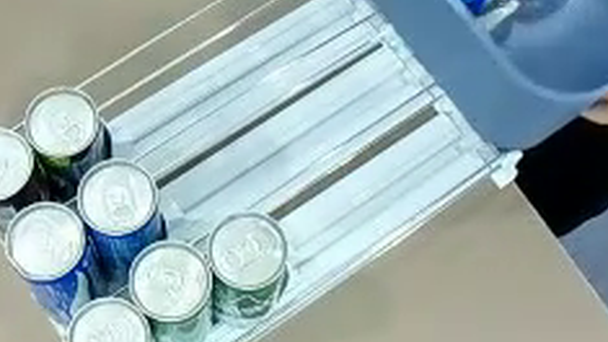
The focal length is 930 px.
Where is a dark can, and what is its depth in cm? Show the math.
Location: (47, 247)
Edges: (26, 280), (86, 239)
Apparent size = √((86 - 26)² + (280 - 239)²) = 73 px
Physical size ≈ 4.6 cm
Depth = focal length · physical size / apparent size = 930 · 4.6 / 73 = 58.6 cm
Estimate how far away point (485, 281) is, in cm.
72.5
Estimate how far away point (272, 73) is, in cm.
77.7
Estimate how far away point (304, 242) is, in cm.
72.5
